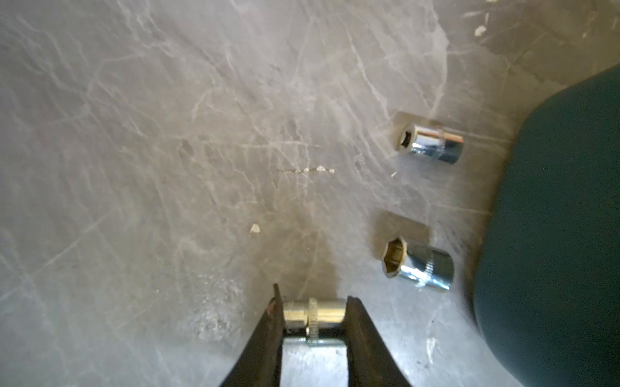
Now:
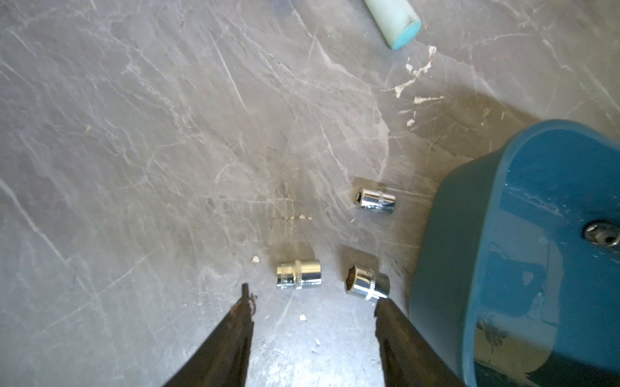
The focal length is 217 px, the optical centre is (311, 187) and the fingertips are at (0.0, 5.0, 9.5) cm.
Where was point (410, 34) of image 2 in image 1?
out of view
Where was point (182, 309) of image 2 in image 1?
[153, 296]
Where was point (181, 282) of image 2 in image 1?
[150, 260]
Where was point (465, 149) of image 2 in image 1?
[558, 73]
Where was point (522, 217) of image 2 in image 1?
out of view
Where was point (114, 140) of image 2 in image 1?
[33, 49]
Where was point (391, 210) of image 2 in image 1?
[453, 159]
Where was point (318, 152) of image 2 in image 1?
[344, 73]
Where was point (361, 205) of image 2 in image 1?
[411, 149]
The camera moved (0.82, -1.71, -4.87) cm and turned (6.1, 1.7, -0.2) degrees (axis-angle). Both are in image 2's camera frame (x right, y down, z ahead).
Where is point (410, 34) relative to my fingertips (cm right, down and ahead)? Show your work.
Match in image 1: out of view, so can't triangulate
Depth ≈ 16.8 cm
Right of the camera ≈ 7.7 cm
Down from the camera ≈ -11.1 cm
Offset = (right, down, depth) − fingertips = (7.7, -11.1, 16.8) − (0.0, 5.0, 9.5) = (7.7, -16.1, 7.3) cm
If I closed now, would that point be between the fingertips? no
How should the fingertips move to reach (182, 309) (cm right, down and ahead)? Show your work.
Match in image 1: (153, 296)
Lens distortion: small
With the camera's turn undone = (153, 296) rotated by (-6.1, -1.7, 0.2) degrees = (132, 329)
Disparity in x = 132 − 182 = -50 px
Pixels from centre = 132 − 311 = -179 px
Depth = (focal length × move right − pixels from centre × move ahead) ÷ disparity = (217 × 0.82 − (-179) × (-4.87)) ÷ (-50) = (177.94 − 871.73) ÷ (-50) = -693.79 ÷ (-50) = 13.9 cm
Right of the camera ≈ -8.3 cm
Down from the camera ≈ 7.3 cm
Offset = (right, down, depth) − fingertips = (-8.3, 7.3, 13.9) − (0.0, 5.0, 9.5) = (-8.3, 2.3, 4.4) cm
If I closed now, would that point be between the fingertips? no
